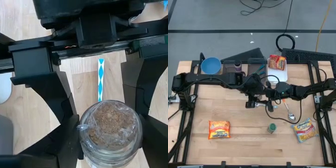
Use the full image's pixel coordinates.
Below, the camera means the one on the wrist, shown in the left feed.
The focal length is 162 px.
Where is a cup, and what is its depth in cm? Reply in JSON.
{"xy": [111, 126], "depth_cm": 9.9}
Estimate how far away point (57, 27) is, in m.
0.10
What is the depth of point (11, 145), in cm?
26.8
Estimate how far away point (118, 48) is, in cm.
12.2
